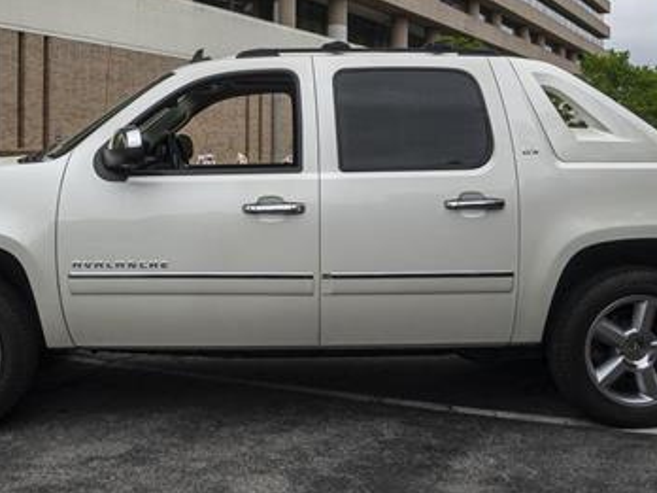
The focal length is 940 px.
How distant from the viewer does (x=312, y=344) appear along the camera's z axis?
4583 mm

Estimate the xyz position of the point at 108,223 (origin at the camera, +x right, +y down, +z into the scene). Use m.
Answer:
(-1.04, -0.11, 4.44)

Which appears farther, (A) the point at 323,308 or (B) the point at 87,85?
(B) the point at 87,85

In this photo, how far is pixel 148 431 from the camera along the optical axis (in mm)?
4637

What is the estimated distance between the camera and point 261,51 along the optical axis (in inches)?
193

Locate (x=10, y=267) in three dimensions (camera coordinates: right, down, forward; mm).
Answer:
(-1523, 97, 4516)

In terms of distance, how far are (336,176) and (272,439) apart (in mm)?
1286

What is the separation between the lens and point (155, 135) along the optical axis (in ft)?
16.0

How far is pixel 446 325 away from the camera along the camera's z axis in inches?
180

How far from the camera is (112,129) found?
4.58 meters

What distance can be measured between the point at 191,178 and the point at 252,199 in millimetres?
318

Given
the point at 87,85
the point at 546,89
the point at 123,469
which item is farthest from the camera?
the point at 87,85

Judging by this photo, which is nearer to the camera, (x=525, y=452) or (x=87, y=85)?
(x=525, y=452)

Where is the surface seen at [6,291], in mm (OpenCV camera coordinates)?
(-1533, 213, 4498)

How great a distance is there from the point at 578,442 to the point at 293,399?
1.57 meters

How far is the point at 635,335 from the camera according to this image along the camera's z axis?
462 cm

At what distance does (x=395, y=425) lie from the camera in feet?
15.7

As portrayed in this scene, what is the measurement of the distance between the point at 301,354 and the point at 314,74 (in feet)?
4.58

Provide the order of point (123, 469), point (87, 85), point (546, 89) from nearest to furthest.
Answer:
point (123, 469), point (546, 89), point (87, 85)

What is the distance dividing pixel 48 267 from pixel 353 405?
1.80 m

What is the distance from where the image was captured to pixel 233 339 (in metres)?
4.52

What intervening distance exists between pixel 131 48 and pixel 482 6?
3847 centimetres

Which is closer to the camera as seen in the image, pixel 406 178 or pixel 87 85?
pixel 406 178
